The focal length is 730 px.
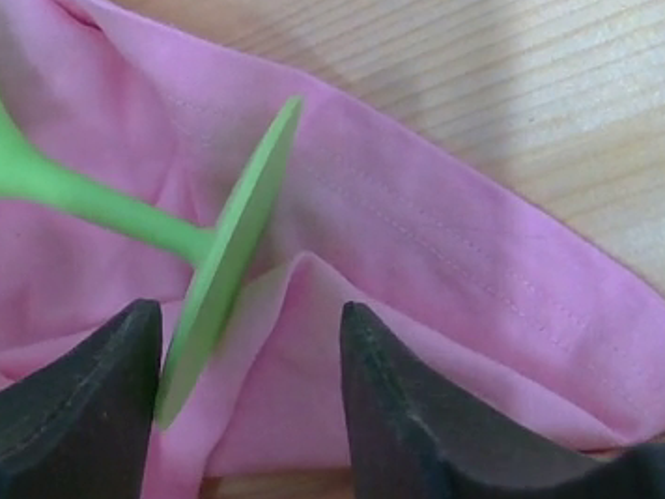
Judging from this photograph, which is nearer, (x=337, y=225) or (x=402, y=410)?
(x=402, y=410)

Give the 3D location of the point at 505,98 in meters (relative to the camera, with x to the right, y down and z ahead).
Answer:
(0.040, -0.035, 0.169)

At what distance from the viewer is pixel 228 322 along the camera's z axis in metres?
0.179

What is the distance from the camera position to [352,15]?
177 mm

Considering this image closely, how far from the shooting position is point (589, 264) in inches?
6.46

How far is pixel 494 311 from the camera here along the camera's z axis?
0.551 feet

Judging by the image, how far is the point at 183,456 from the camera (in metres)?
0.187

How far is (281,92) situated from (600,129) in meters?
0.072

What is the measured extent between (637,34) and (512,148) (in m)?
0.035

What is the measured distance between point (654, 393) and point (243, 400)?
9.4 cm

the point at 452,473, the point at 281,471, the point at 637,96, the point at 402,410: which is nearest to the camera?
the point at 452,473

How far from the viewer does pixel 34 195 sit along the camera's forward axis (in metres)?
0.153

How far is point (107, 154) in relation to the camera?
0.602 feet

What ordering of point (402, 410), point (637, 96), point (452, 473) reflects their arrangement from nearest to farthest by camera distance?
point (452, 473)
point (402, 410)
point (637, 96)

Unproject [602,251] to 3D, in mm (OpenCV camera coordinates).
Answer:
(60, 0, 165)

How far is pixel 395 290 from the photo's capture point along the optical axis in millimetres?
174

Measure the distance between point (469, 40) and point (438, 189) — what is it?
35 mm

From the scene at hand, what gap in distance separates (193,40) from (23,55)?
47 mm

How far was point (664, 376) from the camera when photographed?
15.9 centimetres

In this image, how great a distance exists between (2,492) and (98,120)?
13.5cm

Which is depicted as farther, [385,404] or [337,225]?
[337,225]

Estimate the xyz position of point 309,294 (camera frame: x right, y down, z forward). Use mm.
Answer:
(-6, 11, 178)
